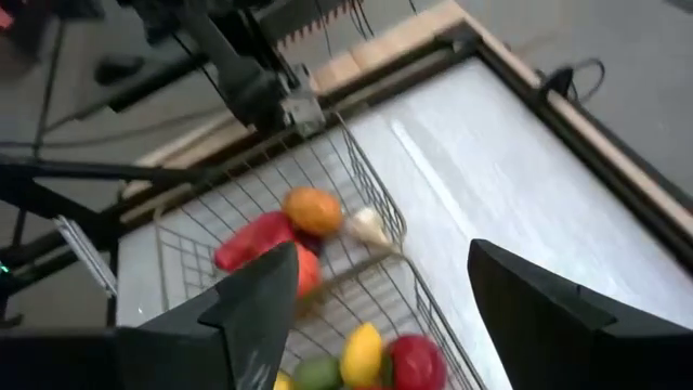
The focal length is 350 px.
The estimated depth of the point at [612, 216] from the camera is 41 centimetres.
The point at [429, 80] appears at a camera distance of 59 centimetres.
The Euclidean distance from the point at [206, 295] to the point at [347, 212] measures 45 centimetres.
In the comparison between the point at [135, 135] and the point at [646, 371], the closer to the camera is the point at [646, 371].
The point at [347, 212] has a depth from the camera of 52 centimetres.
The segment joining the point at [448, 33] and the point at [646, 371] has a length of 66 centimetres.
The camera's distance to the point at [448, 33] comes out to 61 centimetres.
The distance between the lens and the point at [206, 295] is 7 centimetres.
